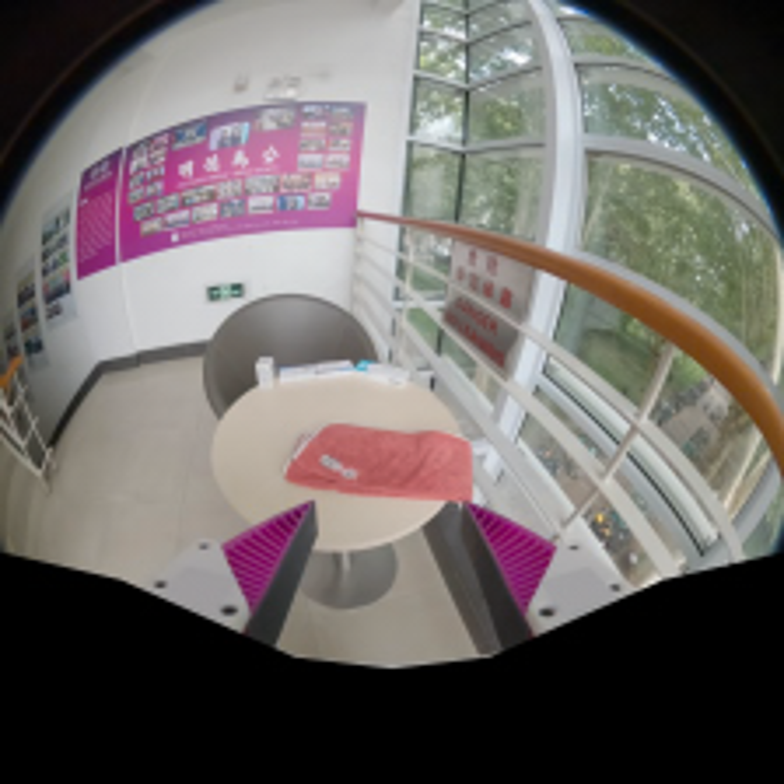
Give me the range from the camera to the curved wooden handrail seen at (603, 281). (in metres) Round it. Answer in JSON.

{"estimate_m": 0.41}

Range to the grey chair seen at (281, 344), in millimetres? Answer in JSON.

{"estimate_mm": 1406}

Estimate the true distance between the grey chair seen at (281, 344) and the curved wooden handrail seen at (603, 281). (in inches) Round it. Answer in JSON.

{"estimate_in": 53}

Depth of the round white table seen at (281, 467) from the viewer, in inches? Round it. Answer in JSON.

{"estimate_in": 23}

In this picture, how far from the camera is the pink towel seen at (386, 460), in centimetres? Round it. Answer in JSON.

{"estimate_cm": 62}

